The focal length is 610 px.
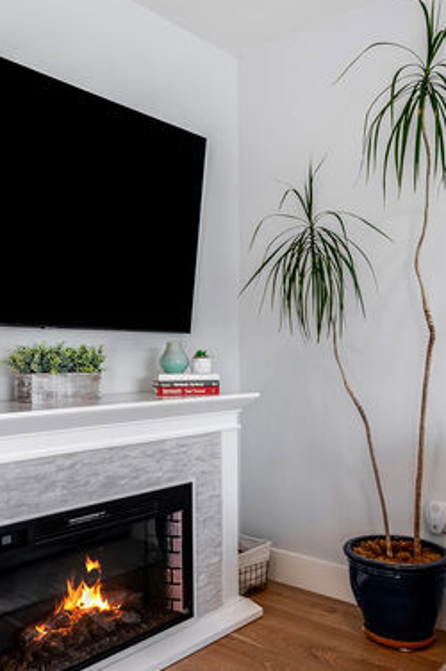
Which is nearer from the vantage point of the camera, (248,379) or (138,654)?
(138,654)

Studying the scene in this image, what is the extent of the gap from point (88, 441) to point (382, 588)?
115cm

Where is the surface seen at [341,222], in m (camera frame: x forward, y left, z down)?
(2.68, -0.49, -0.47)

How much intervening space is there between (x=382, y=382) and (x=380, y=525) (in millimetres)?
590

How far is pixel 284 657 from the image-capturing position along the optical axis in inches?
81.1

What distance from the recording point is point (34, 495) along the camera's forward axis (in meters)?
1.67

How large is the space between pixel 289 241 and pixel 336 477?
1076mm

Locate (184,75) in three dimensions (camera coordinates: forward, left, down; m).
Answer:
(2.83, 0.18, -1.15)

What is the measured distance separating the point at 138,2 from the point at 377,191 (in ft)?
4.12

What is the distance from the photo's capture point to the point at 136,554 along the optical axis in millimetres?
2125

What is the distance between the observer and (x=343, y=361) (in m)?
2.67

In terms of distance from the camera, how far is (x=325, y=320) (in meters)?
2.74

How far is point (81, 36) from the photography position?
7.78ft

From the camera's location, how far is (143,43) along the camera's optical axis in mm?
2641

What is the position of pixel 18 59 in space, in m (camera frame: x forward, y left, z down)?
(2.14, 0.71, -0.94)

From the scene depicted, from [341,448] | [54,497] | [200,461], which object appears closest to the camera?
[54,497]

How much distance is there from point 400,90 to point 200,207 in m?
0.88

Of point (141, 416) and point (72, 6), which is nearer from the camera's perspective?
point (141, 416)

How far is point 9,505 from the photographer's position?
1605 millimetres

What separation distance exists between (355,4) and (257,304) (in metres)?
1.31

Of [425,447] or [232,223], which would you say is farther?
[232,223]

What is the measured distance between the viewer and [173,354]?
7.79 ft

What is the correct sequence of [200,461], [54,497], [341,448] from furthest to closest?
[341,448], [200,461], [54,497]
